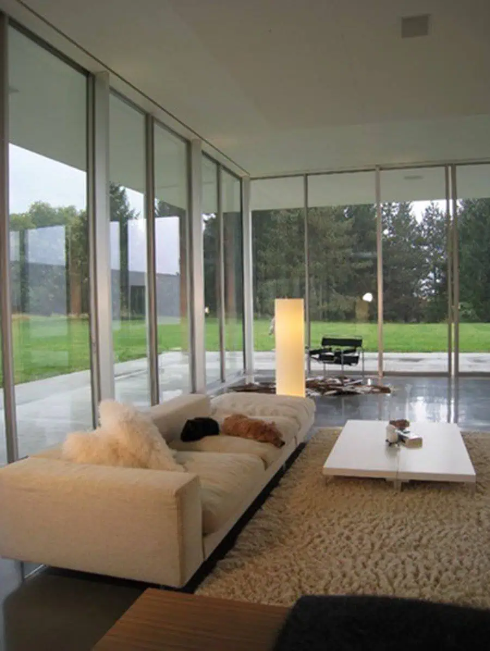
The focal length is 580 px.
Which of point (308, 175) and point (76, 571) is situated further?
point (308, 175)

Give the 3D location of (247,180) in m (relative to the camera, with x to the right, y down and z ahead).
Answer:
(0.05, -2.75, 11.05)

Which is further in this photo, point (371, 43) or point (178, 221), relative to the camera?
point (178, 221)

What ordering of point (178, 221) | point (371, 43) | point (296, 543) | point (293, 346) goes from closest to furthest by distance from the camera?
point (296, 543), point (371, 43), point (293, 346), point (178, 221)

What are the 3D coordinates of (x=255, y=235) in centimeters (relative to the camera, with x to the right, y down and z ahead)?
(20, -172, 1116)

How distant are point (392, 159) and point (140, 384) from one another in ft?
19.1

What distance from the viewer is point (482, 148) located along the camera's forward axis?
29.5 ft

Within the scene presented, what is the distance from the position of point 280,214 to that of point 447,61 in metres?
5.76

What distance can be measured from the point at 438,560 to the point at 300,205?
872 centimetres

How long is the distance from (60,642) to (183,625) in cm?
95

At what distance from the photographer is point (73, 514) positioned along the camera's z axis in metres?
2.68

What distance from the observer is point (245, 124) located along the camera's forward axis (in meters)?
7.42

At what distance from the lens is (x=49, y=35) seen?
484 cm

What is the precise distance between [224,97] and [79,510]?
5.03 m

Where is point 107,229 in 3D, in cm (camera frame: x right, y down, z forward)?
(-135, -95, 573)

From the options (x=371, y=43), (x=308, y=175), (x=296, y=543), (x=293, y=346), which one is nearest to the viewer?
(x=296, y=543)

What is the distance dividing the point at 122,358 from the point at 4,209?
2353 mm

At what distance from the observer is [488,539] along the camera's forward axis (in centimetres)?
316

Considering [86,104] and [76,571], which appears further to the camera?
[86,104]

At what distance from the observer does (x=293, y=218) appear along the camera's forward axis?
10945mm

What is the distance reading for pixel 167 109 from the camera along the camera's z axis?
6824 millimetres

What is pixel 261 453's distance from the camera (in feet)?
12.4

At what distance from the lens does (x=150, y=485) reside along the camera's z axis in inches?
102
